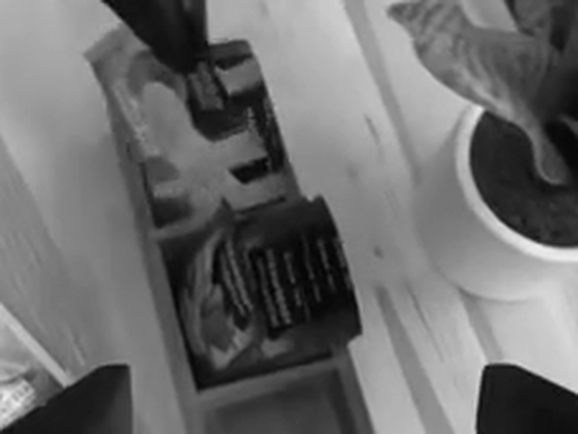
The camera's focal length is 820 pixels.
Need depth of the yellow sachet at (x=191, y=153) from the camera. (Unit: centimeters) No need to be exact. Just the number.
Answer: 39
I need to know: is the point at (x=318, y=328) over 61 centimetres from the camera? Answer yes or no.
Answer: No
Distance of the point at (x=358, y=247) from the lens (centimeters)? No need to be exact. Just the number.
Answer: 44
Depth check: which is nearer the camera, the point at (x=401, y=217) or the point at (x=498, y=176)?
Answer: point at (x=498, y=176)
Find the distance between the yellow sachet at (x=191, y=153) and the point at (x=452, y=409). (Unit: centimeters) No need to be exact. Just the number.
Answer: 18
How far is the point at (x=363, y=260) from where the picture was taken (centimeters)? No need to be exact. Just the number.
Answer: 43
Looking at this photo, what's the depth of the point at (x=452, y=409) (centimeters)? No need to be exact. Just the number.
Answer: 41
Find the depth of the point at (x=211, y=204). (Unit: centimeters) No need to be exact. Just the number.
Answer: 38
